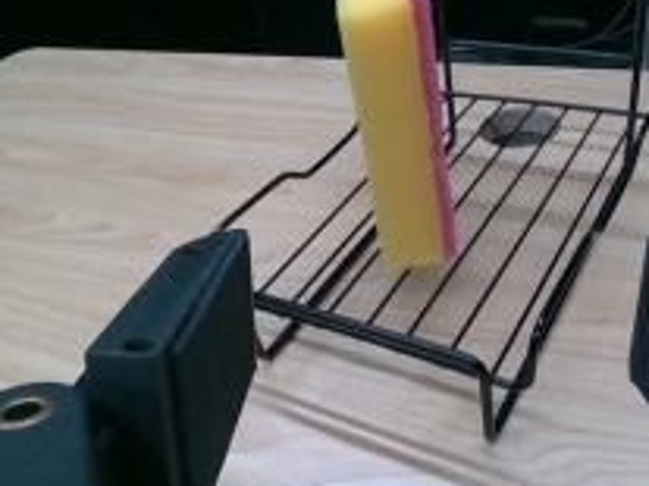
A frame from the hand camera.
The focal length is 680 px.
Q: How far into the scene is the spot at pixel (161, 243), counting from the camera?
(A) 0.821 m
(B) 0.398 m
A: (B)
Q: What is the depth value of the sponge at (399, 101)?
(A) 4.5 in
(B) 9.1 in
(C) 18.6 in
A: (B)
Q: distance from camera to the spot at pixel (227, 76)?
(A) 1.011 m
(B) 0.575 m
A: (B)
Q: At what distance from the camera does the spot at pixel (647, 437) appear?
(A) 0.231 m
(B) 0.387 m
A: (A)
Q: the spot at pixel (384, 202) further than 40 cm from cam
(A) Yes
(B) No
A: (B)
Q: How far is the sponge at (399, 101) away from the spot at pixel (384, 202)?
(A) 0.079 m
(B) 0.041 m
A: (B)
